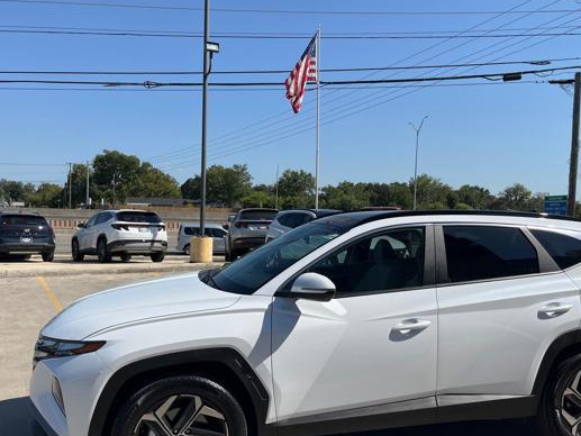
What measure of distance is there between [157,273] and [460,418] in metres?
11.8

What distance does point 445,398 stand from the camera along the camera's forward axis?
3.60 m

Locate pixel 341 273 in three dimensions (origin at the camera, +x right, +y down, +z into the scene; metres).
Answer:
(0.33, 0.37, 3.65)

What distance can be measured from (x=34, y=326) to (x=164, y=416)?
563 cm

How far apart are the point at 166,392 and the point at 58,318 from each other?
96 centimetres

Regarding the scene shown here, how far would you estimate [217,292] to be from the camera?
360 centimetres

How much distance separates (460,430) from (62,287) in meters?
10.1

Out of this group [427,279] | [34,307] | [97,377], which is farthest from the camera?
[34,307]

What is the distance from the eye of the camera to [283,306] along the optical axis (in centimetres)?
340

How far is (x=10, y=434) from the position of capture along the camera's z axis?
14.2 ft

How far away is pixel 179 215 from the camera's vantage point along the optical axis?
7909cm

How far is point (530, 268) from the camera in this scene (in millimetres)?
3921

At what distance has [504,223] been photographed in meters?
4.07

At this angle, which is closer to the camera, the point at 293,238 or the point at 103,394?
the point at 103,394

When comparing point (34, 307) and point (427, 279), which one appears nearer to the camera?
point (427, 279)

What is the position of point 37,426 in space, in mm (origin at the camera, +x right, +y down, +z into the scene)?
(-1514, 1251, 3383)

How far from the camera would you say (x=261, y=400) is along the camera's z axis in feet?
10.9

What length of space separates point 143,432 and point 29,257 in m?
18.8

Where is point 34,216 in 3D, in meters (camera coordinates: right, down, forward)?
(-8.14, -0.04, 18.08)

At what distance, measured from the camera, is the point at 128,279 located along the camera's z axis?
13.7 m

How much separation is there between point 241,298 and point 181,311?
0.37m

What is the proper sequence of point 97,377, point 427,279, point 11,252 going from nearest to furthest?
point 97,377 < point 427,279 < point 11,252

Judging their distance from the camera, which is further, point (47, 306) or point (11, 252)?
point (11, 252)
